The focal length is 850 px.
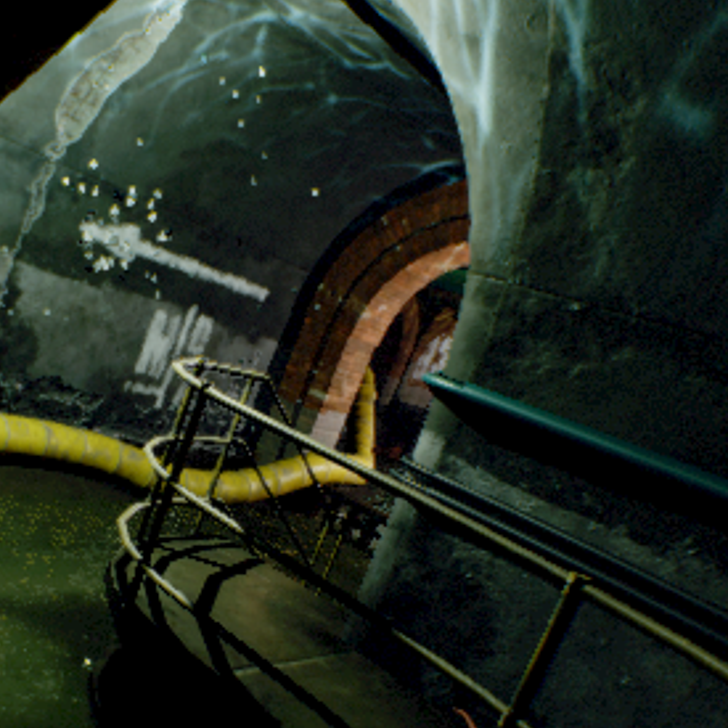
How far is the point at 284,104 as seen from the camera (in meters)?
8.46

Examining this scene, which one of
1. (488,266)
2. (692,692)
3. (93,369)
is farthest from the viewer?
(93,369)

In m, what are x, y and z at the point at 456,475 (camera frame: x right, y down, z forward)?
(0.48, 0.63, 4.80)

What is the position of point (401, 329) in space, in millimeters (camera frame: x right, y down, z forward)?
(1164, -1124, 33054)

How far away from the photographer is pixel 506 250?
15.6 feet

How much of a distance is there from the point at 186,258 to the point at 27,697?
5.61m

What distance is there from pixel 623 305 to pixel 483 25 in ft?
4.88

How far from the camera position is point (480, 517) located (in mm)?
4586

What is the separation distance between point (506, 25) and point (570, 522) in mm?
2374

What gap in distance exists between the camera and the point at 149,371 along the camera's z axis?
9446mm

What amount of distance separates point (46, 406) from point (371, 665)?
508 centimetres

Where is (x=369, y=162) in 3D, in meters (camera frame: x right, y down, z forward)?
(-0.03, -2.14, 9.83)

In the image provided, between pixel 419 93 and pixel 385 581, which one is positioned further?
pixel 419 93

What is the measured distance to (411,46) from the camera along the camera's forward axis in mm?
6965

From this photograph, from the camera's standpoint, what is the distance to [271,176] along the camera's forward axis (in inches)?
370

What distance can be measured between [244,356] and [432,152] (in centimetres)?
319

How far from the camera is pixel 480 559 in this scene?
15.2 ft

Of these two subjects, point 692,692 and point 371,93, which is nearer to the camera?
point 692,692

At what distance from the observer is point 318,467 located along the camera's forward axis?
10.9 m

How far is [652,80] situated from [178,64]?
4678 millimetres

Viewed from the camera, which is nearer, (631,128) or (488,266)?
(631,128)

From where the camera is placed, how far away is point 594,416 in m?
4.44

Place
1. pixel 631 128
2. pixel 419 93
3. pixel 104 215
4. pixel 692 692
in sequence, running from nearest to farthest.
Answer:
pixel 692 692 < pixel 631 128 < pixel 419 93 < pixel 104 215
